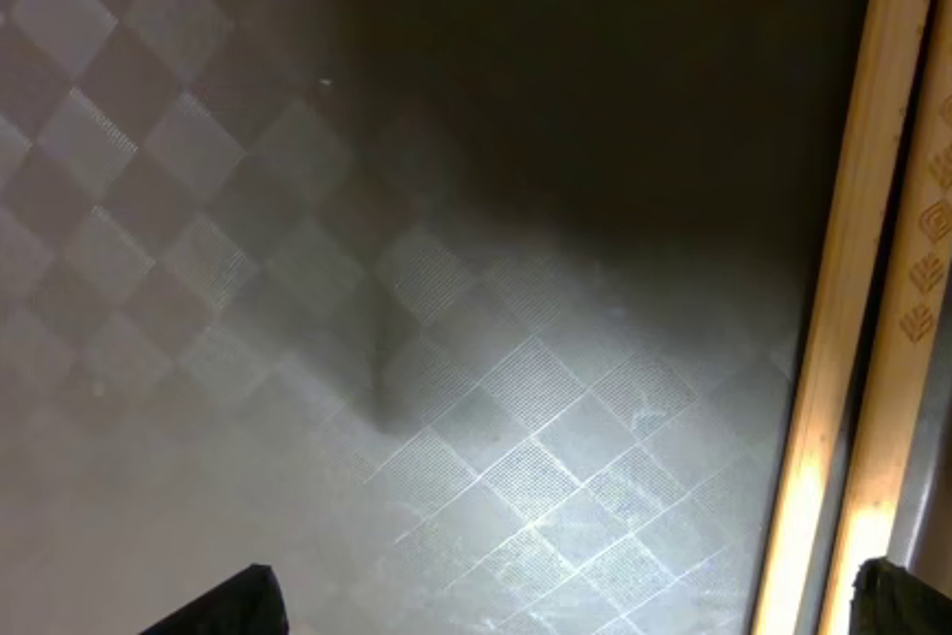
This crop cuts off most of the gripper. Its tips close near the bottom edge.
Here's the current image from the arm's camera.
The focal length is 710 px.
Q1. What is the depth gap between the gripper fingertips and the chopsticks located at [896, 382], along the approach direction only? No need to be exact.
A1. Around 2 centimetres to go.

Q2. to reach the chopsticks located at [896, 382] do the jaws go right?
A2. yes

